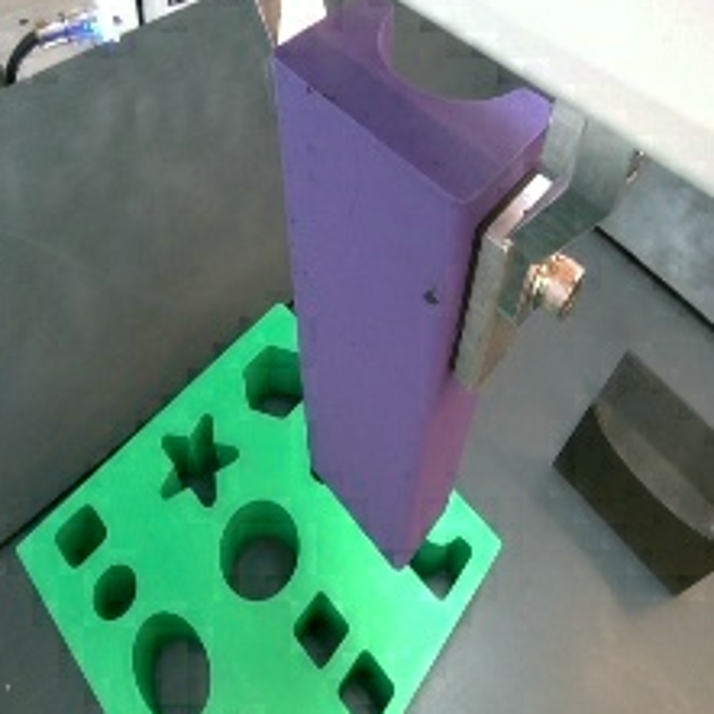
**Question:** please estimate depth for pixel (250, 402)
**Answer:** About 16.4 inches

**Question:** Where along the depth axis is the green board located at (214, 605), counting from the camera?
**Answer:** About 12.3 inches

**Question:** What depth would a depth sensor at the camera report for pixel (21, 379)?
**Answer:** About 14.2 inches

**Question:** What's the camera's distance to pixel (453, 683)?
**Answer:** About 13.8 inches

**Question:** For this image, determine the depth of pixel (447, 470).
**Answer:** About 8.0 inches

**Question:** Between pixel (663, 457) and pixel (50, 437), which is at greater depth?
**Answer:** Pixel (663, 457)

